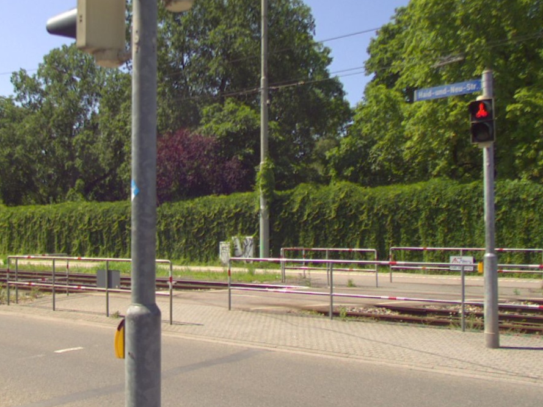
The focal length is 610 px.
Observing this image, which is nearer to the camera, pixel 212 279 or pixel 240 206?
pixel 212 279

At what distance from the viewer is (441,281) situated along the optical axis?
18947 millimetres

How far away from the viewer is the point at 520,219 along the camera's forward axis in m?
20.4

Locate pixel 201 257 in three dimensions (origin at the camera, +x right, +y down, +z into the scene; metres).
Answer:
(-3.00, 2.26, 26.05)

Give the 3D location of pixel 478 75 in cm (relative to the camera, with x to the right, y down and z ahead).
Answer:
(263, -161, 883)

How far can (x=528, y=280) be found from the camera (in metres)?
19.1

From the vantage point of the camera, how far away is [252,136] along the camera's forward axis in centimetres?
2908

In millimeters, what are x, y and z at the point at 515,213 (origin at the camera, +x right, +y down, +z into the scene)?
(7176, 327, 20481)

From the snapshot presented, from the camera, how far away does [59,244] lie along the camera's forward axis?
30226mm

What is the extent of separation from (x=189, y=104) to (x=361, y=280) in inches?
624

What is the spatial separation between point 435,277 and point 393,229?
2622 mm

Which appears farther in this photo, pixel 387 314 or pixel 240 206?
pixel 240 206

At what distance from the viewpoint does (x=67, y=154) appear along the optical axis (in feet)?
128

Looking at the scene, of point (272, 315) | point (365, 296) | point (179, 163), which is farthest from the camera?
point (179, 163)

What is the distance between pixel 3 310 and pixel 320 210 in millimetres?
14062

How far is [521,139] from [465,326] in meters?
12.9

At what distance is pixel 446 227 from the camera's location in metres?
21.4

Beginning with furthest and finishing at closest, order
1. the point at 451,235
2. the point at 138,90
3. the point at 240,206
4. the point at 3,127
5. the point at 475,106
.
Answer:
the point at 3,127
the point at 240,206
the point at 451,235
the point at 475,106
the point at 138,90

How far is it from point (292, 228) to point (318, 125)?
16230 millimetres

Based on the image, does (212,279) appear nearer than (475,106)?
No

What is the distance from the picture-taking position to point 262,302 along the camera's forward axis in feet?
42.0

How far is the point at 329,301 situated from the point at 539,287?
23.2 ft

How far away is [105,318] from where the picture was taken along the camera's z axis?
34.3 feet
